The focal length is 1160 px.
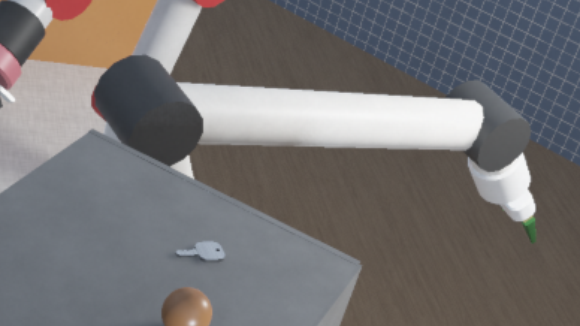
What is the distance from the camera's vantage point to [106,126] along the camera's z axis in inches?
65.76

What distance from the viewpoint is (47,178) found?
1043mm

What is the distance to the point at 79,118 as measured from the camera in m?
1.926

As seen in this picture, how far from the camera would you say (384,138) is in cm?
137.0

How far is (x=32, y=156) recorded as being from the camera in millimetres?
1803

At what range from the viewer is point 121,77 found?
1187 mm

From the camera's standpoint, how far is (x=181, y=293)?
0.900m

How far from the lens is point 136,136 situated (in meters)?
1.156

